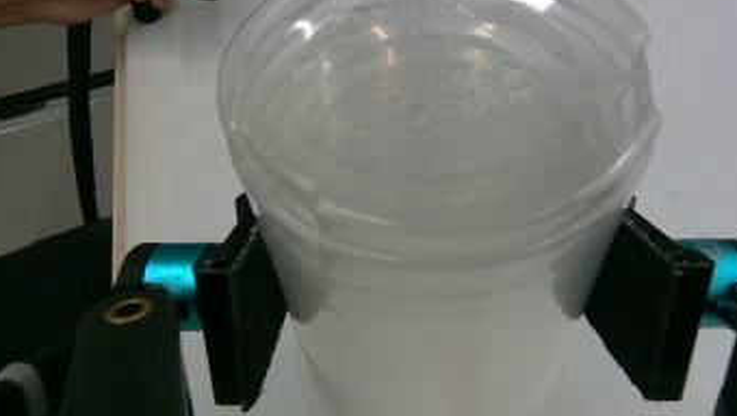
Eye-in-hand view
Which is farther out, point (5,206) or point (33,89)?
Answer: point (33,89)
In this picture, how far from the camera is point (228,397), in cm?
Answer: 7.7
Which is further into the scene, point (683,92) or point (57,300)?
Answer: point (57,300)
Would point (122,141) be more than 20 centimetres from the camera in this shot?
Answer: yes
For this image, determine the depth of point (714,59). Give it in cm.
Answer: 31.0
